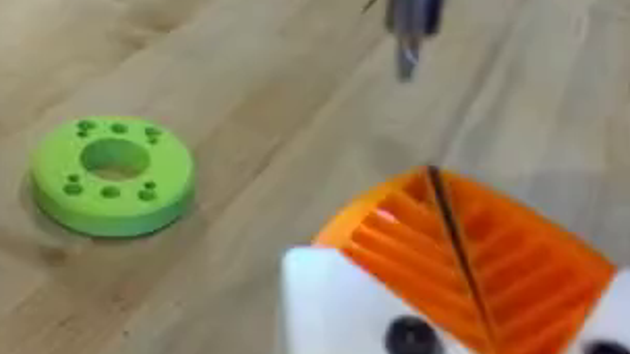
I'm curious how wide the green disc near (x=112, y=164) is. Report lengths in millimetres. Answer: 86
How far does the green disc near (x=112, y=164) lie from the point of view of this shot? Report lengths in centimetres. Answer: 43.0
